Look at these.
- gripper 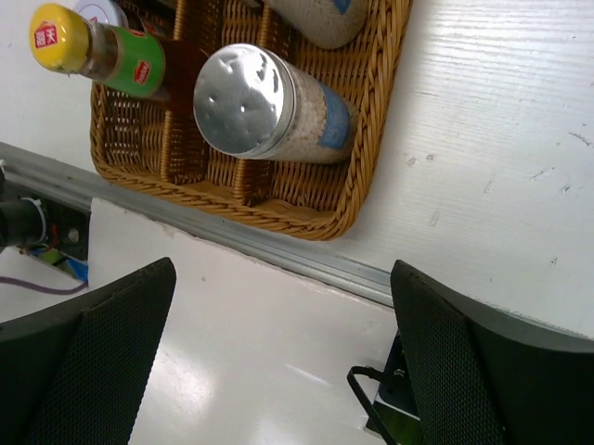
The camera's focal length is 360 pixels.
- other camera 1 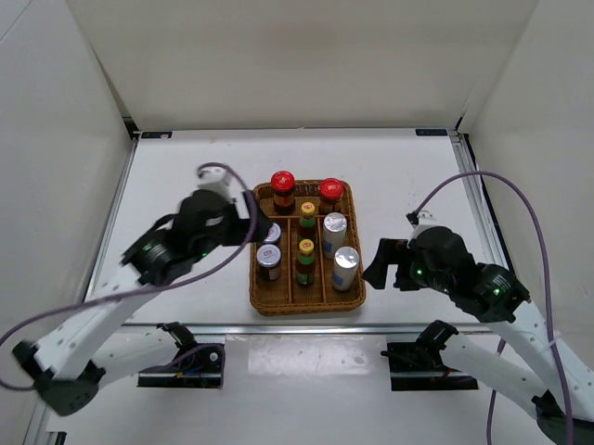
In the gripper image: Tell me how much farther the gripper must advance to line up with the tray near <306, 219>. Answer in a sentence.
Along the gripper's pointing direction, the tray near <306, 219> lies ahead of the fingertips by 11.3 centimetres.
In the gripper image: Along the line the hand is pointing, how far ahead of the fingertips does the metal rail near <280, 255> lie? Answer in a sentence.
The axial distance from the jaws to the metal rail near <280, 255> is 13.2 centimetres.
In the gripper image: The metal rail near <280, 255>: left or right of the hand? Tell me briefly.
The metal rail near <280, 255> lies to the gripper's left.
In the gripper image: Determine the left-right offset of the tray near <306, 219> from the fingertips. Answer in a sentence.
Taken left-right from the claw, the tray near <306, 219> is located 1.3 centimetres right.
